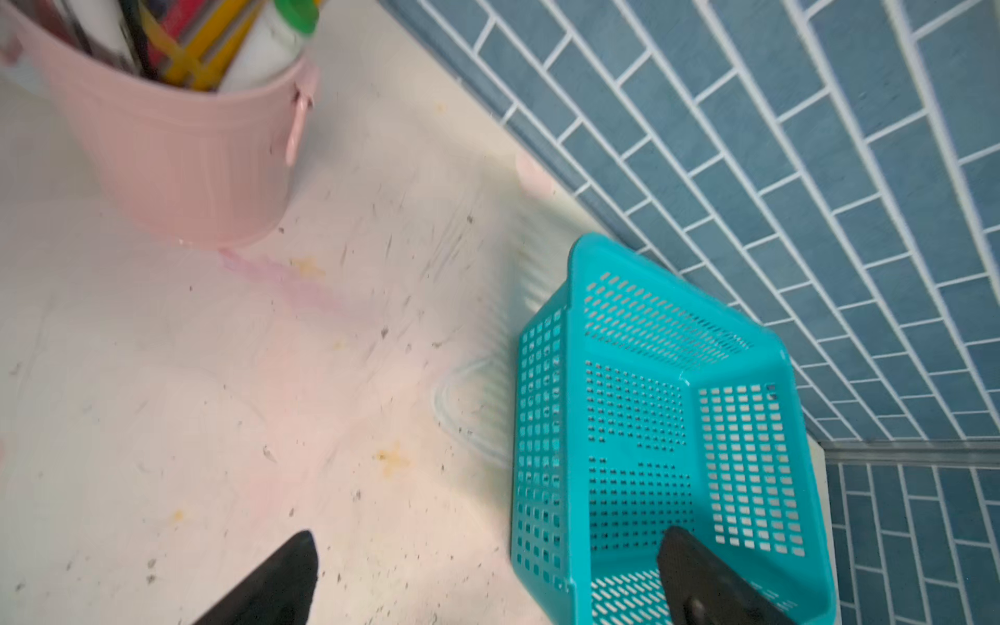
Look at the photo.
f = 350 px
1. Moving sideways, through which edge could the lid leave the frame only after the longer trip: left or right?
right
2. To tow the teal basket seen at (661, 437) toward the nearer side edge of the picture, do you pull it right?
yes
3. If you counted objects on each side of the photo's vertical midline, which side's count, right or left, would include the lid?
left
